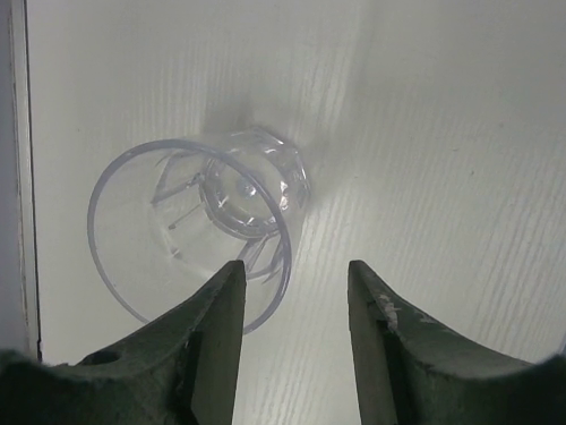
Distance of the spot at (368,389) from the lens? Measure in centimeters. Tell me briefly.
The spot at (368,389) sits 10.1 cm from the camera.
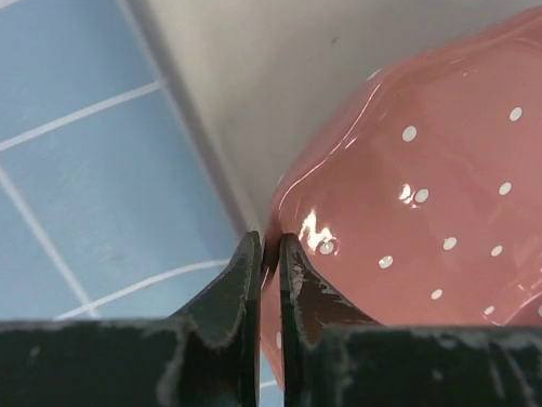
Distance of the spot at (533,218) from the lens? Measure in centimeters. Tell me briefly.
The spot at (533,218) sits 17.6 cm from the camera.
